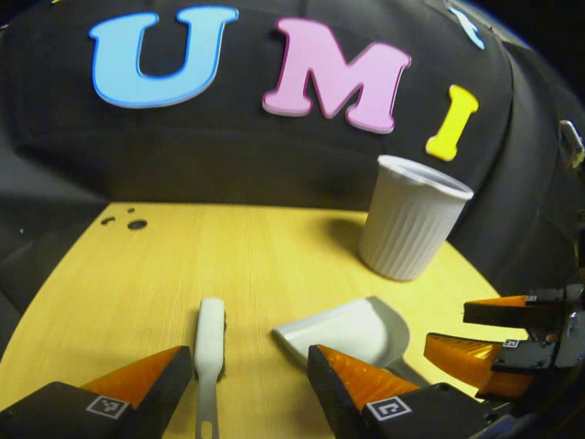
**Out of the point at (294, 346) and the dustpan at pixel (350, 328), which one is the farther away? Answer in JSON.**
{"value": "dustpan at pixel (350, 328)"}

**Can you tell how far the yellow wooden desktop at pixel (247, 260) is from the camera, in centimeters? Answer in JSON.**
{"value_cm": 48.3}

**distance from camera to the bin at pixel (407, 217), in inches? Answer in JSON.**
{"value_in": 17.0}

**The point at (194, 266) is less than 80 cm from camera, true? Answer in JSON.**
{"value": true}

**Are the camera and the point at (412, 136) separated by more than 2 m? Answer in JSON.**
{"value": false}

